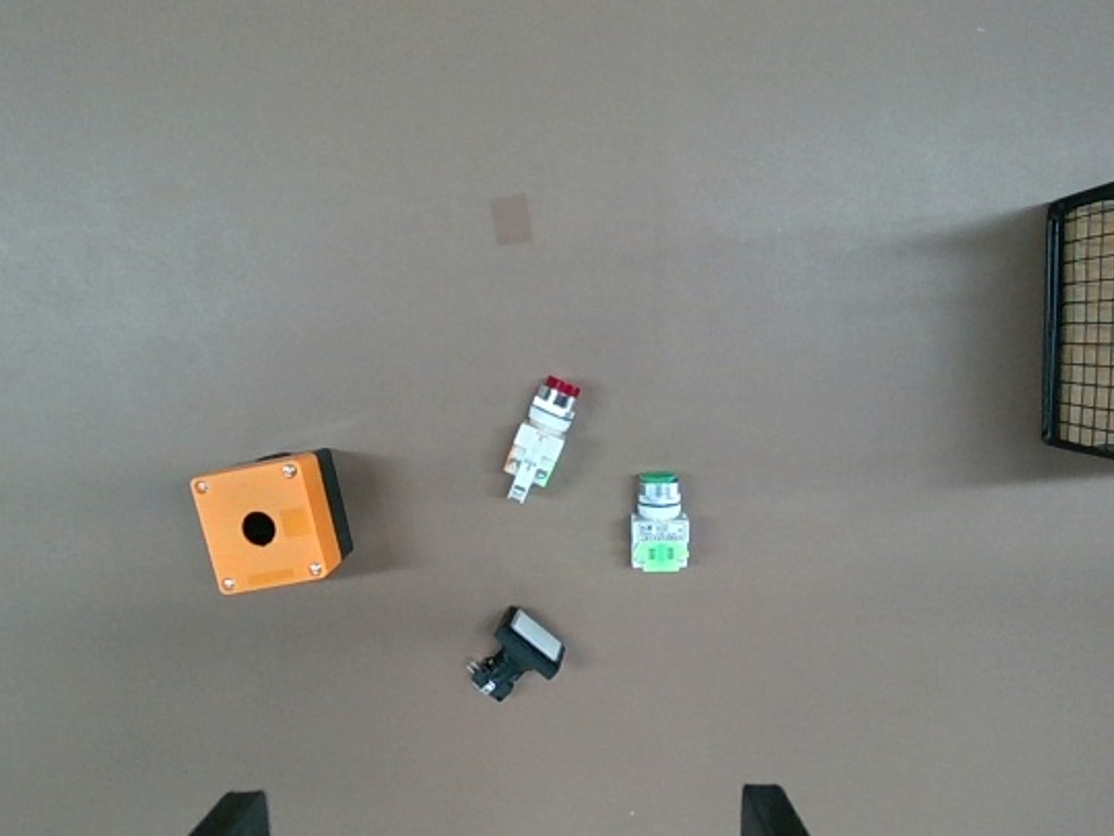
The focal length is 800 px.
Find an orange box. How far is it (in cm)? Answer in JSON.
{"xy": [273, 517], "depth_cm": 49.9}
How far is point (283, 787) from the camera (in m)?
0.606
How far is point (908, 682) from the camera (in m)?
0.576
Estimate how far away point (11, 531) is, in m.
0.570
